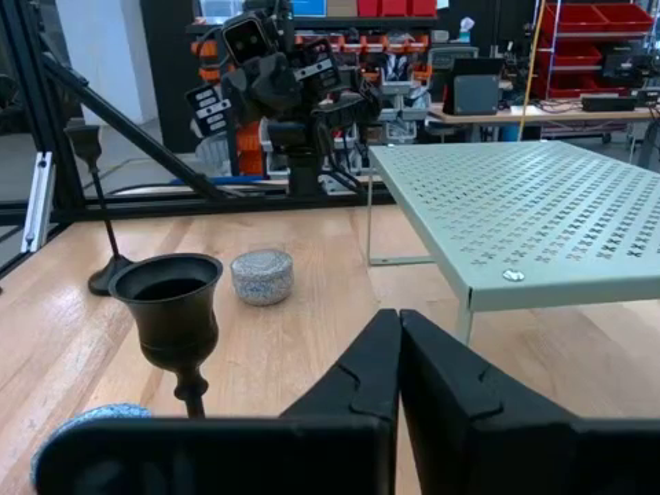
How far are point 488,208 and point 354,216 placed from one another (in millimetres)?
406

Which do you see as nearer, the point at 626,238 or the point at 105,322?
the point at 626,238

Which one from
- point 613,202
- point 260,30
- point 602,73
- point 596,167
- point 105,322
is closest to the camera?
point 613,202

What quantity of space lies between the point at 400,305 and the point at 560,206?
0.646 ft

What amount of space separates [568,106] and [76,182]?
2.57 metres

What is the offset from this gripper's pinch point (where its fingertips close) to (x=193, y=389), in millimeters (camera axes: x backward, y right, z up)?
(-42, -61, -28)

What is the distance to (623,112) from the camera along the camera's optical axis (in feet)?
7.62

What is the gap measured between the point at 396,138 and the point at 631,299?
7.151 feet

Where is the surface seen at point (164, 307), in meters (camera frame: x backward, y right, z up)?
(-0.126, -0.046, -0.017)

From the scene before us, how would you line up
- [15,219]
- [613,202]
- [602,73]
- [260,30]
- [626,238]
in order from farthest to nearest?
1. [602,73]
2. [15,219]
3. [260,30]
4. [613,202]
5. [626,238]

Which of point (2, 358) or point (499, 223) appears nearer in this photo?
point (499, 223)

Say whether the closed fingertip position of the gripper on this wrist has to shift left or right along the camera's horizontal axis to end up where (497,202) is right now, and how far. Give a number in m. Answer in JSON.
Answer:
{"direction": "right", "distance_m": 0.094}

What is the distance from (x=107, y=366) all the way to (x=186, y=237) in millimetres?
277

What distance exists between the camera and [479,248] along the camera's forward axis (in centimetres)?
22.3

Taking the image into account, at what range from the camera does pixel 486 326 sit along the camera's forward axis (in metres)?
0.40

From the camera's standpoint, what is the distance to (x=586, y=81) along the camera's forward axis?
4.51 meters

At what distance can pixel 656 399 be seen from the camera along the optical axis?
0.996 feet

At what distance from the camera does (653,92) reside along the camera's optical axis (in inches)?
101.12

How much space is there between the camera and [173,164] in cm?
67.7

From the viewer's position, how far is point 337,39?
84.25 inches

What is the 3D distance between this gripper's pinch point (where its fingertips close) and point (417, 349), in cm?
2.6

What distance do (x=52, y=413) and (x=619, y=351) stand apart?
1.437ft

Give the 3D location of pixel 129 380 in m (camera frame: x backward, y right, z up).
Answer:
(-0.353, -0.156, -0.104)

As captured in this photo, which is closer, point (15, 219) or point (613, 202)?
point (613, 202)

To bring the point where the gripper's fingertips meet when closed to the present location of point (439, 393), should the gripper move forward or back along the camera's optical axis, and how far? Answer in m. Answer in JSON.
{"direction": "back", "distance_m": 0.039}

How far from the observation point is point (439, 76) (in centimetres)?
230.0

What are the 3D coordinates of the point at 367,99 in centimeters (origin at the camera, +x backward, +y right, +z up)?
(-82.4, 7.1, 27.3)
